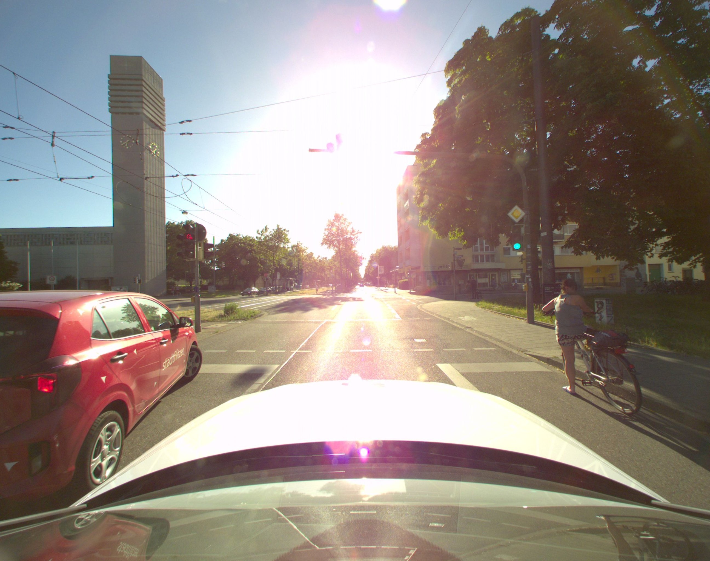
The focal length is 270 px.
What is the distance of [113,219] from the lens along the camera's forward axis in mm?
43648

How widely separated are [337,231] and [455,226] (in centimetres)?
3496

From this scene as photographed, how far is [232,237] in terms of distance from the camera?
3133 inches

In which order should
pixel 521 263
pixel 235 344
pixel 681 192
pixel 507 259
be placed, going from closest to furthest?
1. pixel 235 344
2. pixel 681 192
3. pixel 521 263
4. pixel 507 259

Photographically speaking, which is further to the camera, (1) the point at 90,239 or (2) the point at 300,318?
(1) the point at 90,239

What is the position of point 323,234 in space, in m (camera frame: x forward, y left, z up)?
(48.11, 6.62, 7.86)

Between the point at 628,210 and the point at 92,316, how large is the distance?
42.4 feet

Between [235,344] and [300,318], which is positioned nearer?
[235,344]

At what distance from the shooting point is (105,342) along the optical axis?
215 centimetres

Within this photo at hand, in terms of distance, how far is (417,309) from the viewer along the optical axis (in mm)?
14542

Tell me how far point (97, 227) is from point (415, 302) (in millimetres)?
72373

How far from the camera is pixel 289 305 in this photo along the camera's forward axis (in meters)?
18.8

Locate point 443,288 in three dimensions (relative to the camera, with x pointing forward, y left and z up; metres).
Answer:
(40.07, -12.59, -1.50)

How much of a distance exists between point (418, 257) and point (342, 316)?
97.6ft

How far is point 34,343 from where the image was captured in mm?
1752

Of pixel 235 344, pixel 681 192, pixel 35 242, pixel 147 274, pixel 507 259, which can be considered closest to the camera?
pixel 235 344

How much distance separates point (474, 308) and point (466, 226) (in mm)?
5612

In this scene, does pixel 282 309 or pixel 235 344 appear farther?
pixel 282 309

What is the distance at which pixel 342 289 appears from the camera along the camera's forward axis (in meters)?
45.4

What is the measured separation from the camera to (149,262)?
45.0 m

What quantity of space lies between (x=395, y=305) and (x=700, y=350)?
12911mm

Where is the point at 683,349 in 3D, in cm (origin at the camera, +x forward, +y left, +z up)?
(474, -578, -125)

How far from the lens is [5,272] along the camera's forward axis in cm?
4906
